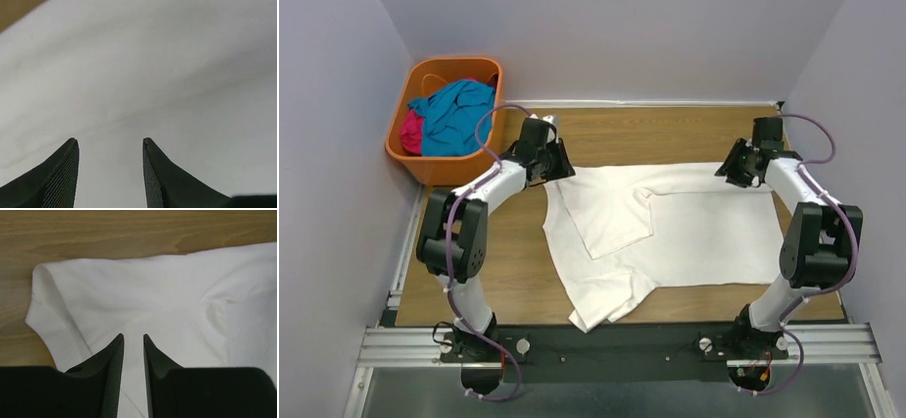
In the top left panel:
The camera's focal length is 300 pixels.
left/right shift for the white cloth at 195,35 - right 55 mm
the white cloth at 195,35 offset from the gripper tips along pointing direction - 79 mm
